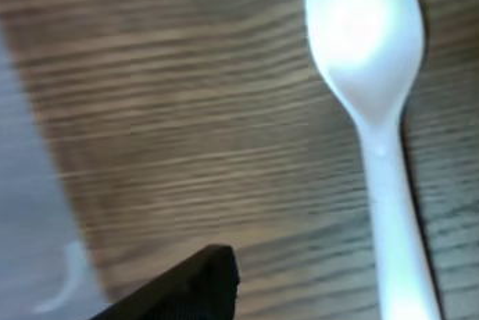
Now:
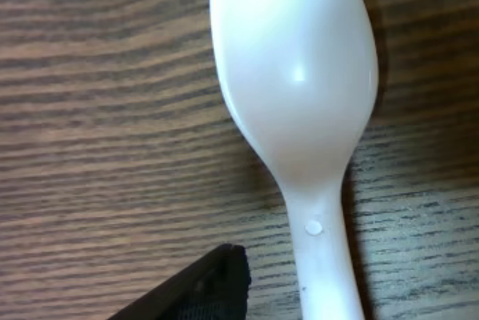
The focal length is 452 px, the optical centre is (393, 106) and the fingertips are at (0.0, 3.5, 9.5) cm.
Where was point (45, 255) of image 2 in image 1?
[180, 187]
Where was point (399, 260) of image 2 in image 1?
[443, 185]
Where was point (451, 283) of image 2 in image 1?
out of view
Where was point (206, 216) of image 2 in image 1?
[298, 153]
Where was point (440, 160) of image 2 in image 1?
[472, 103]
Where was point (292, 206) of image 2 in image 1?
[364, 138]
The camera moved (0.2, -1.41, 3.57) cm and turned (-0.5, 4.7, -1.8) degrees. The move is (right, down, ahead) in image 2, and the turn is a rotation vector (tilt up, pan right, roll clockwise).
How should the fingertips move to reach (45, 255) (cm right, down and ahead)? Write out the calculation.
Match in image 1: (180, 187)
Lens distortion: small
With the camera's turn undone = (180, 187) rotated by (0.5, -4.7, 1.8) degrees = (131, 179)
Shift in x = 131 − 45 = 86 px
Pixels from centre = 131 − 393 = -262 px
Depth = (focal length × move right − pixels from centre × move ahead) / shift = (452 × 0.2 − (-262) × 3.57) / 86 = (90.4 − (-935.34)) / 86 = 1025.74 / 86 = 11.9 cm
Right of the camera ≈ -9.3 cm
Down from the camera ≈ 4.0 cm
From the fingertips = (right, down, depth) − fingertips = (-9.3, 4.0, 11.9) − (0.0, 3.5, 9.5) = (-9.3, 0.5, 2.4) cm
If I closed now, would that point be between the fingertips? no
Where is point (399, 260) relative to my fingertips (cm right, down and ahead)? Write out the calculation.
Match in image 1: (443, 185)
Lens distortion: small
With the camera's turn undone = (443, 185) rotated by (0.5, -4.7, 1.8) degrees = (403, 181)
Shift in y = 181 − 260 = -79 px
Pixels from centre = 181 − 106 = 75 px
Depth = (focal length × move down − pixels from centre × move ahead) / shift = (452 × (-1.41) − 75 × 3.57) / (-79) = (-637.32 − 267.75) / (-79) = -905.07 / (-79) = 11.5 cm
Right of the camera = (x − centre x) × depth / focal length = (399 − 393) × 11.5 / 452 = 0.2 cm
Down from the camera = (y − centre y) × depth / focal length = (260 − 106) × 11.5 / 452 = 3.9 cm
From the fingertips = (right, down, depth) − fingertips = (0.2, 3.9, 11.5) − (0.0, 3.5, 9.5) = (0.2, 0.4, 2.0) cm
If I closed now, would that point be between the fingertips? no
